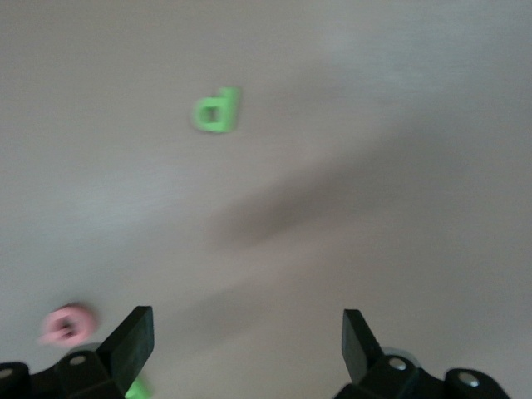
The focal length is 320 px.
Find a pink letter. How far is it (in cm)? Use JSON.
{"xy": [66, 324], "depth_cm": 26.4}
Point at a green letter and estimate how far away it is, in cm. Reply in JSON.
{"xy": [216, 110], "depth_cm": 24.1}
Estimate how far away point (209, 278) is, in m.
0.27
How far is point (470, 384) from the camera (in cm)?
9.3
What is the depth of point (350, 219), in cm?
25.8
